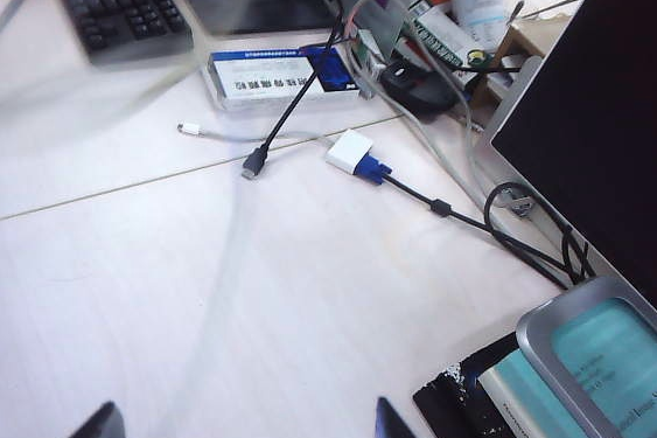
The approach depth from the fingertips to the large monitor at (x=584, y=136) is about 11.2 inches.
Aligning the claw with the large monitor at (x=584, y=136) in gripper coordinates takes 7.8 inches to the right and 2.9 inches down.
